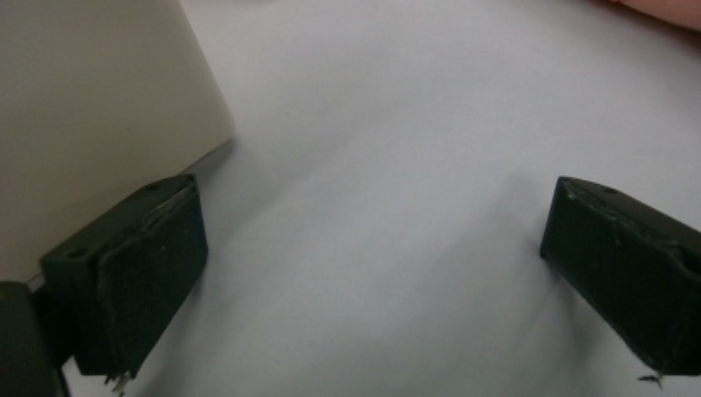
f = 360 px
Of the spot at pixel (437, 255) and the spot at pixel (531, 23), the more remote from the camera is the spot at pixel (531, 23).
